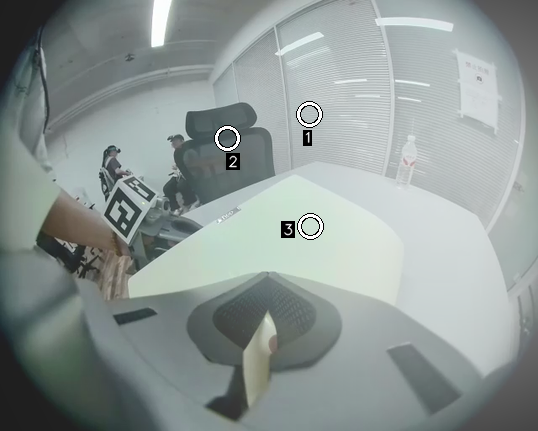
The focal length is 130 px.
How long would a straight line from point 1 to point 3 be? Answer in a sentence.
It's about 1398 millimeters.

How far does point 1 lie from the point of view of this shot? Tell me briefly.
Approximately 1055 millimeters.

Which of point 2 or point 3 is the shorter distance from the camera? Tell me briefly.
Point 3, I think.

